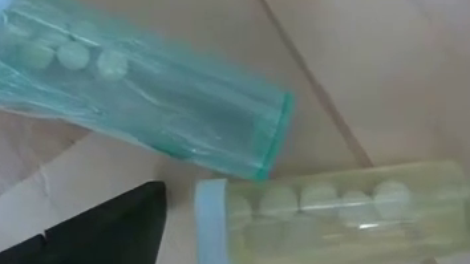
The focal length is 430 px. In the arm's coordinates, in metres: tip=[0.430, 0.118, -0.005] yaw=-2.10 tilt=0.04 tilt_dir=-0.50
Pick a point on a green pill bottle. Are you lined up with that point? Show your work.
Green pill bottle: pixel (117, 74)
Spot straight below the gripper: (318, 196)
Offset right in the picture ~ -0.044 m
Offset up in the picture ~ 0.033 m
Picture right, in the arm's axes = (cos(yaw), sin(yaw)) = (cos(-2.10), sin(-2.10)) = (-0.505, -0.863)
Picture up, in the arm's axes = (-sin(yaw), cos(yaw)) = (0.863, -0.505)
Move = offset right * picture right + offset up * picture up = -0.044 * (-0.505, -0.863) + 0.033 * (0.863, -0.505) = (0.051, 0.021) m
Goal = tip + move = (0.430, 0.118) + (0.051, 0.021) = (0.481, 0.139) m
Length of the move = sqrt(0.051**2 + 0.021**2) = 0.055 m
Lined up (within 0.02 m)? 0.055 >= 0.02, so no
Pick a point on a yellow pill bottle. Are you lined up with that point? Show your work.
Yellow pill bottle: pixel (336, 219)
Spot straight below the gripper: (318, 196)
Offset right in the picture ~ 0.003 m
Offset up in the picture ~ -0.003 m
Picture right, in the arm's axes = (cos(yaw), sin(yaw)) = (cos(-2.10), sin(-2.10)) = (-0.505, -0.863)
Picture up, in the arm's axes = (-sin(yaw), cos(yaw)) = (0.863, -0.505)
Move = offset right * picture right + offset up * picture up = 0.003 * (-0.505, -0.863) + (-0.003) * (0.863, -0.505) = (-0.004, -0.001) m
Goal = tip + move = (0.430, 0.118) + (-0.004, -0.001) = (0.426, 0.117) m
Length of the move = sqrt((-0.004)**2 + (-0.001)**2) = 0.004 m
Lined up (within 0.02 m)? 0.004 < 0.02, so yes
